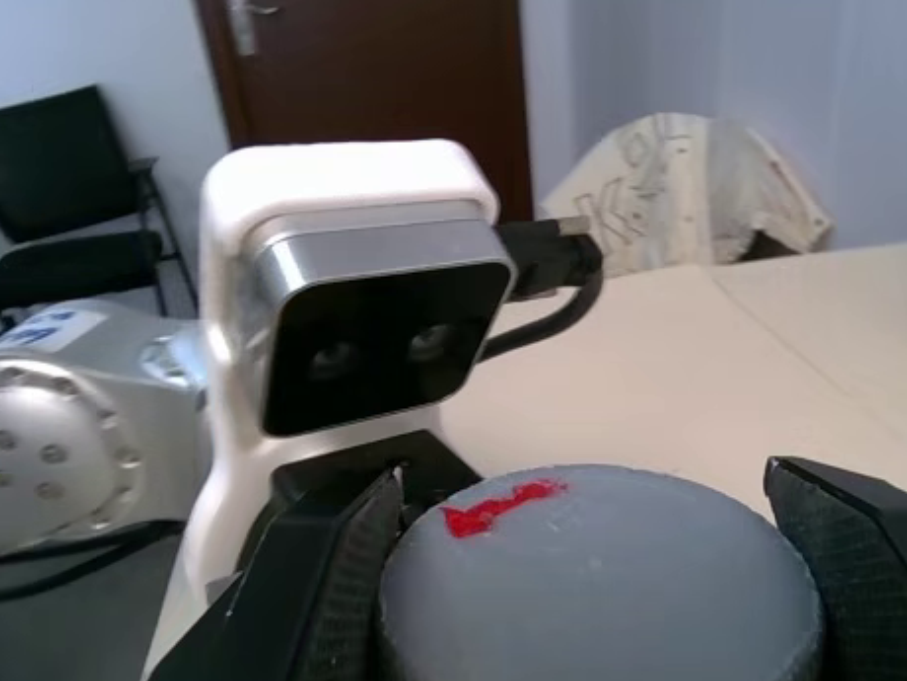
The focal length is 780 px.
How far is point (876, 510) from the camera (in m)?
0.078
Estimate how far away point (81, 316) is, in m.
0.228
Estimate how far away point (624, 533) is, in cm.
8.8
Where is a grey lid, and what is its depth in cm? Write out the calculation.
Location: (606, 648)
Edges: (383, 637), (819, 637)
Apparent size = 819 - 383 = 436 px
Physical size ~ 4.3 cm
Depth = focal length * physical size / apparent size = 780 * 4.3 / 436 = 7.7 cm
